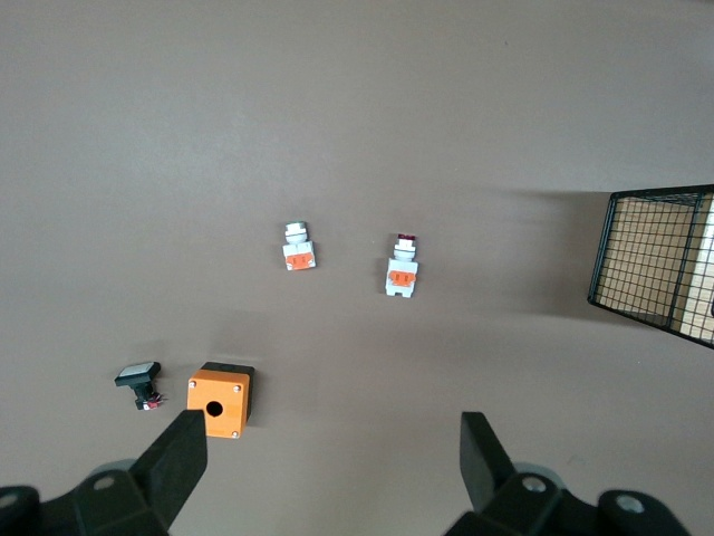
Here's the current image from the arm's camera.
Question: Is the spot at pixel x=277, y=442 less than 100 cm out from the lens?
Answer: yes

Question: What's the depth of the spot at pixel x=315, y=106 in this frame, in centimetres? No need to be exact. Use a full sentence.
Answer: Looking through the camera, the spot at pixel x=315, y=106 is about 57 cm away.

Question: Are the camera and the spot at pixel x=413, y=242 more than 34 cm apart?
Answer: yes

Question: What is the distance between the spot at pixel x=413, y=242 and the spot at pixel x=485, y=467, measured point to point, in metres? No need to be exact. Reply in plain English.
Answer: Straight-line distance, the spot at pixel x=413, y=242 to the spot at pixel x=485, y=467: 0.47 m.

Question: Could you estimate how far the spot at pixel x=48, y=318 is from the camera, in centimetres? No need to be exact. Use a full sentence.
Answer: Seen from the camera, the spot at pixel x=48, y=318 lies at a depth of 60 cm.

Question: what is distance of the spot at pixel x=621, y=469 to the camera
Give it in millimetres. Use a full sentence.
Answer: The spot at pixel x=621, y=469 is at a depth of 650 mm.

